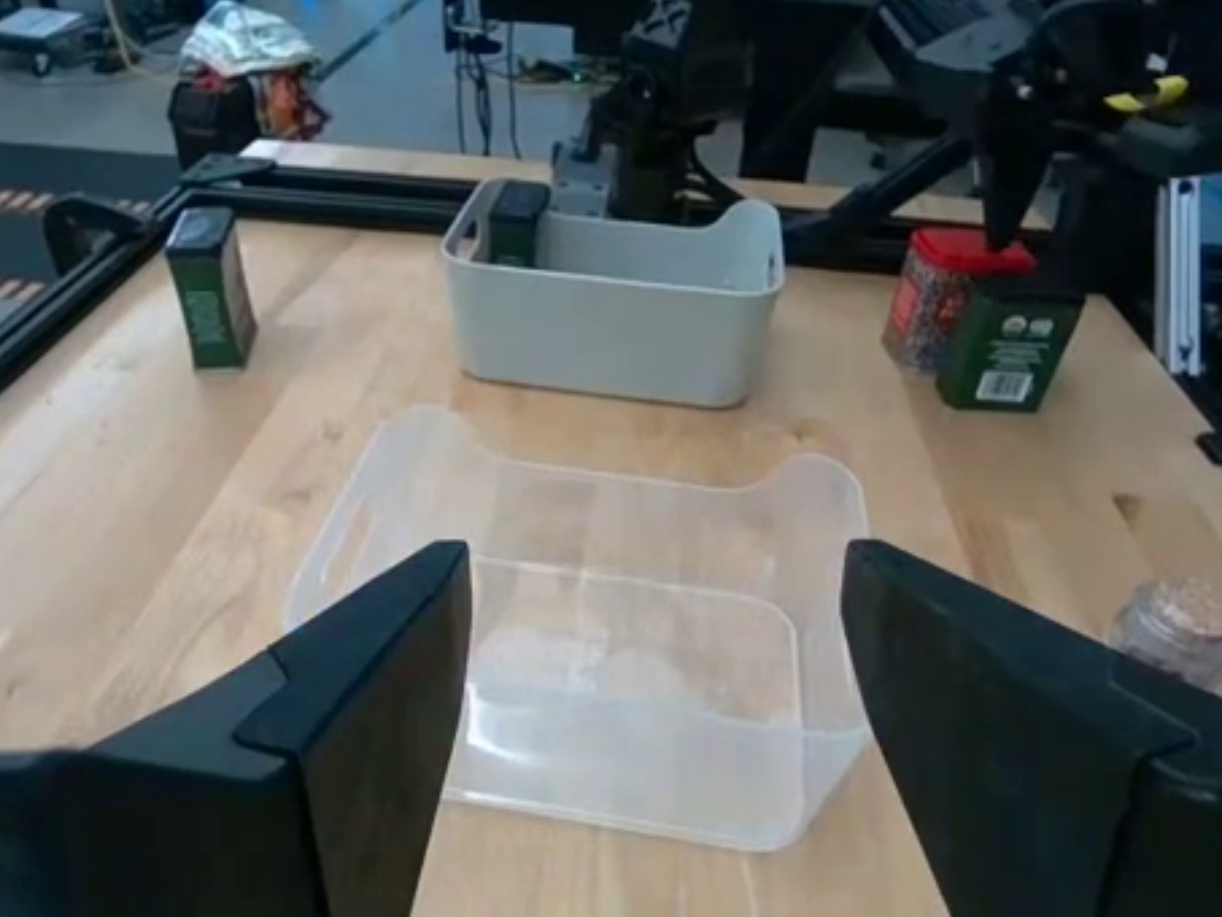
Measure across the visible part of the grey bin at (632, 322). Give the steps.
True size ≈ 17.8 cm
Opposite edges: (448, 282), (771, 306)
Size in the image = √((771 − 448)² + (306 − 282)²) = 324 px
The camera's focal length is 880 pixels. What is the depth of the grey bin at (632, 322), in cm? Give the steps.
Distance = focal length × true size / size in the image = 880 × 17.8 / 324 = 48.3 cm
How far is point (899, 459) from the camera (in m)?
0.49
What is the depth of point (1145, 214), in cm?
62.5
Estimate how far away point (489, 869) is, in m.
0.30
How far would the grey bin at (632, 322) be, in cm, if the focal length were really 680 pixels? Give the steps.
Distance = focal length × true size / size in the image = 680 × 17.8 / 324 = 37.4 cm
